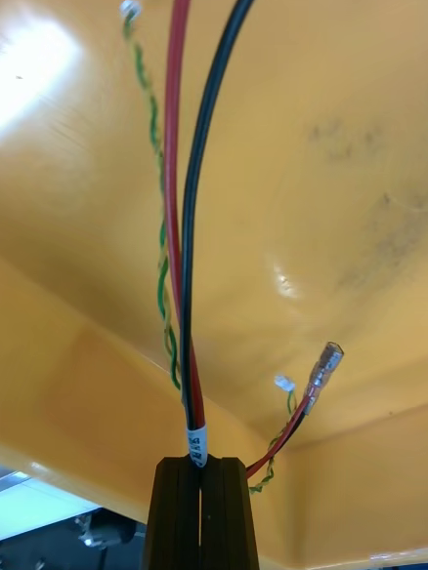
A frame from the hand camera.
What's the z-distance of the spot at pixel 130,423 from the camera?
About 6.8 in
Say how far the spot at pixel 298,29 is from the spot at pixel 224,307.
About 4.1 in
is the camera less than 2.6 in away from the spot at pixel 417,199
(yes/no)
No
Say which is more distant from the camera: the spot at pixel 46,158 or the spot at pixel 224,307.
The spot at pixel 224,307
